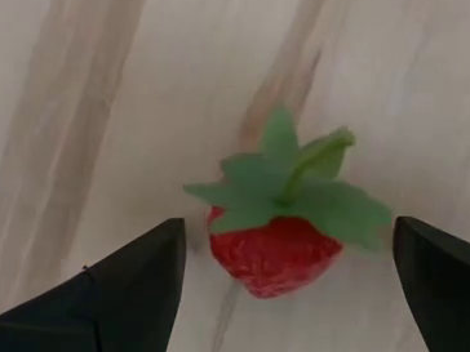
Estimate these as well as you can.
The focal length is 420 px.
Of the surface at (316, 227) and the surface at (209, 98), the surface at (316, 227) is higher.
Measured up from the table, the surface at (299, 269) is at 26 millimetres.
